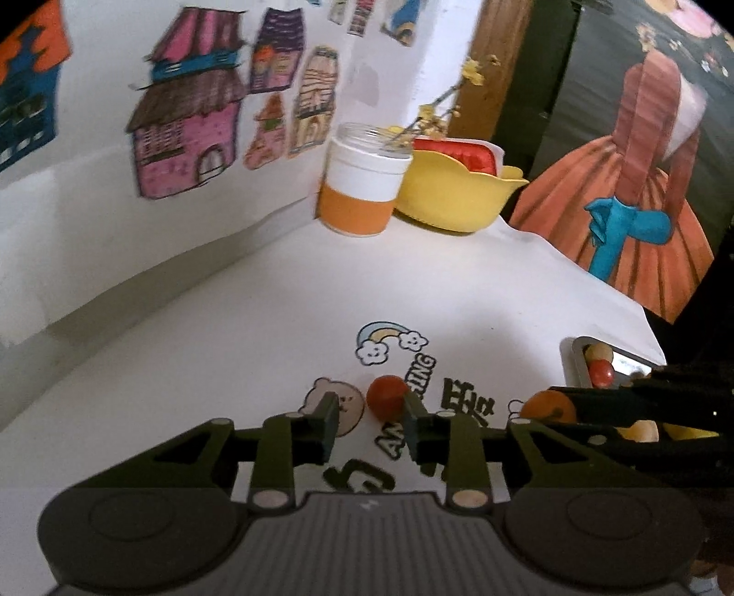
Prompt: Compute the depth of the spot at <419, 91> in camera coordinates.
[1] 0.483 meters
[2] 0.841 meters
Response: [1]

Prompt: The red fruit at pixel <386, 395> — depth?
[1] 0.236 meters
[2] 0.166 meters
Response: [2]

Prompt: Find the distance between the spot at <583, 200> and the camera.
[1] 1.331 meters
[2] 0.650 meters
Response: [2]

Prompt: Range to the spot at <464, 331>?
[1] 0.403 meters
[2] 0.267 meters
Response: [2]

Prompt: In this picture, how far from the camera is the spot at <548, 202>?
[1] 0.370 meters
[2] 0.689 meters
Response: [2]

